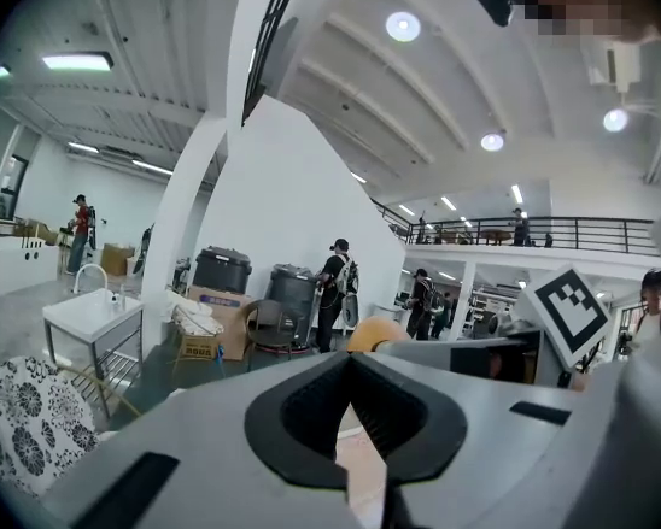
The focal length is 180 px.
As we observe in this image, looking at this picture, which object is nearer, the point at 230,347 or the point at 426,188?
the point at 230,347

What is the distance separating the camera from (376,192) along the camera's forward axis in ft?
26.24

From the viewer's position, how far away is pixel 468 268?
12.795 ft

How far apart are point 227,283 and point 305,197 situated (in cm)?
169.7

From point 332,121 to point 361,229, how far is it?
4370mm

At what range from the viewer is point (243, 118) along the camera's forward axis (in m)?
2.16

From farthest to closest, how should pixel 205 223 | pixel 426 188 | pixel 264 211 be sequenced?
pixel 426 188 > pixel 264 211 > pixel 205 223

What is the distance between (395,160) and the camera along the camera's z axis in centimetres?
603.3

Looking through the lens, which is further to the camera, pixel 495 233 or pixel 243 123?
pixel 495 233

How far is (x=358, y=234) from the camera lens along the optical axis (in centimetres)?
320.8

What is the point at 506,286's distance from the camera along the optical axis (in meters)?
5.88

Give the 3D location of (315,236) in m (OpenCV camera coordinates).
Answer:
(-0.236, -0.432, 2.805)

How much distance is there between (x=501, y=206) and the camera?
518.4 cm

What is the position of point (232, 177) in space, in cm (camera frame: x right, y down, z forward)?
(-132.5, -115.6, 216.4)

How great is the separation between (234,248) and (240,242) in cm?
11.2

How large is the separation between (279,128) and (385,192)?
249.54 inches

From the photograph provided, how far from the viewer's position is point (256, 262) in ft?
7.93

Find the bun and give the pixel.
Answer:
(372, 331)
